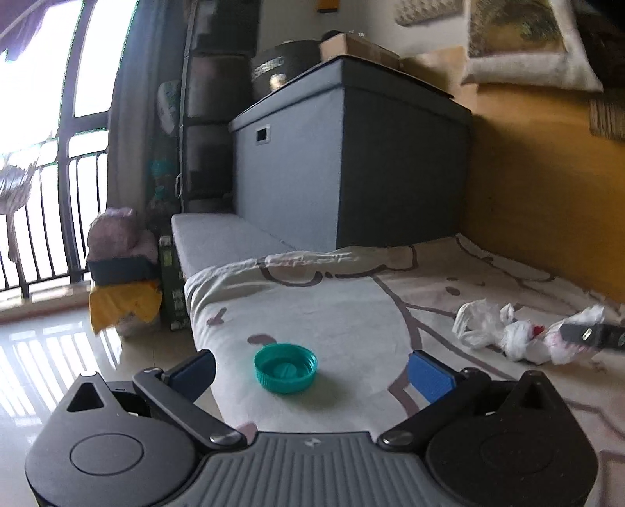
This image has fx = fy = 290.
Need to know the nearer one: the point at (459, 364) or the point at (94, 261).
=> point at (459, 364)
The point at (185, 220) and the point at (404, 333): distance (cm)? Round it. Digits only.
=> 86
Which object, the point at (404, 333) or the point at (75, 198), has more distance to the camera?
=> point at (75, 198)
